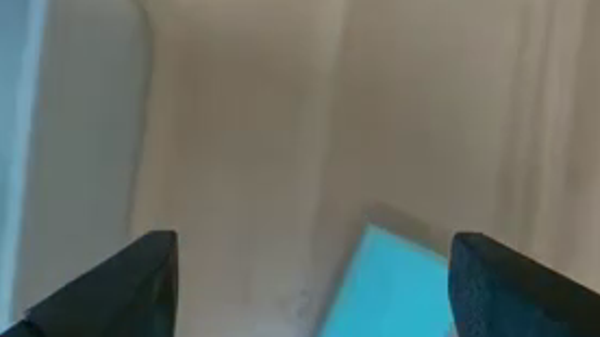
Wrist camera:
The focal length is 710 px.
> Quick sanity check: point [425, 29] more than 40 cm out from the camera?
no
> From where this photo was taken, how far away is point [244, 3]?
roughly 19.0 cm
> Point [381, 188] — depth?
roughly 18.8 cm
